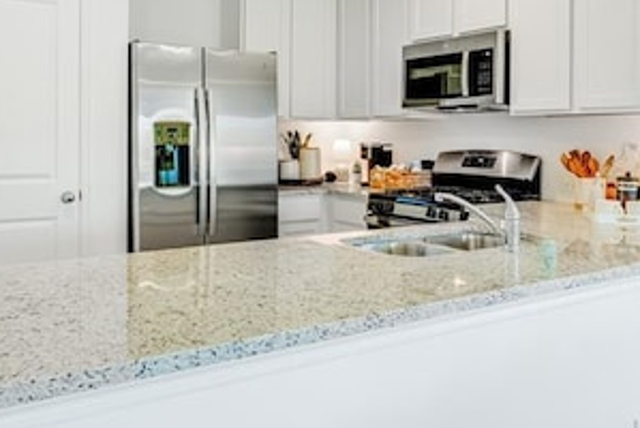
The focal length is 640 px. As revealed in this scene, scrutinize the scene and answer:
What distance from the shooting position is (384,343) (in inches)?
57.1

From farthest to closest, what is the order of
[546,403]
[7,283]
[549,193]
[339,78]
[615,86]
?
[339,78] > [549,193] > [615,86] > [546,403] > [7,283]

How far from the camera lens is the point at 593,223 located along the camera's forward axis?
268 cm

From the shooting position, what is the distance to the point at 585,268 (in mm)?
1832

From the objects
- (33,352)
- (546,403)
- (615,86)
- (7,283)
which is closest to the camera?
(33,352)

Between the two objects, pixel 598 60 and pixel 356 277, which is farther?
pixel 598 60

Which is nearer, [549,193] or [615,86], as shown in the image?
[615,86]

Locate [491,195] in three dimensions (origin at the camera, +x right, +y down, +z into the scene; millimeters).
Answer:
(976, -125, 3764)

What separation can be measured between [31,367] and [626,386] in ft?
5.56

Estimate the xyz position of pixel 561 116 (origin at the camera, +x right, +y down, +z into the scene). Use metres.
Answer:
(1.32, -0.55, 3.56)

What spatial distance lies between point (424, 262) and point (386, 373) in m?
0.45

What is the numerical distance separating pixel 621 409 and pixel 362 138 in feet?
10.5

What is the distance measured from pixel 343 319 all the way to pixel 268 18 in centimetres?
323

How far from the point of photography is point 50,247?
3116 mm

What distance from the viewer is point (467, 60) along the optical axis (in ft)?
11.6

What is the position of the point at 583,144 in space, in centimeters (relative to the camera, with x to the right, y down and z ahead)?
(140, -39, 348)

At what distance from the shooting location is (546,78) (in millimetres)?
3188

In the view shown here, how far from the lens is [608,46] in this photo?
9.57ft

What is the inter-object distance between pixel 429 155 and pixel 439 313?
302 centimetres

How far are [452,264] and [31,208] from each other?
7.04ft

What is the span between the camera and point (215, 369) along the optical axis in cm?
122

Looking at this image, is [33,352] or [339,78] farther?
[339,78]

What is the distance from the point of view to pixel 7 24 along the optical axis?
2854 millimetres
